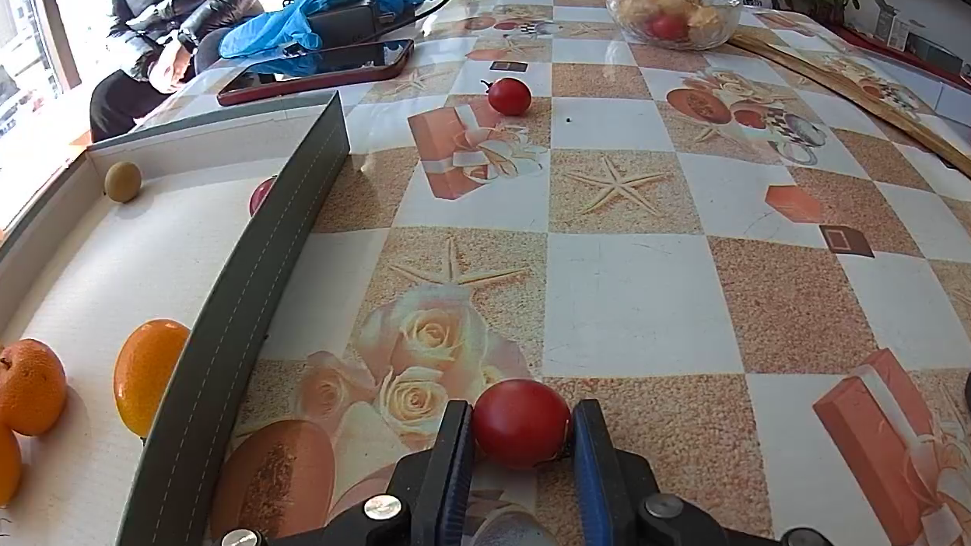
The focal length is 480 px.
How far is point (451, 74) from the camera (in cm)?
30.4
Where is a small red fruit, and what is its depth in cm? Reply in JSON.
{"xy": [521, 422], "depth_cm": 10.9}
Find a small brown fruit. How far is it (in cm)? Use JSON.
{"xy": [121, 181], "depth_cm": 20.7}
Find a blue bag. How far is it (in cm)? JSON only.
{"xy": [319, 1], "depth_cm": 35.5}
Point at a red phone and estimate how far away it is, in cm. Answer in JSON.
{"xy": [313, 71], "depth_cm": 32.1}
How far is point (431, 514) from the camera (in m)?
0.075
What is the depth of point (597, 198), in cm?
20.1
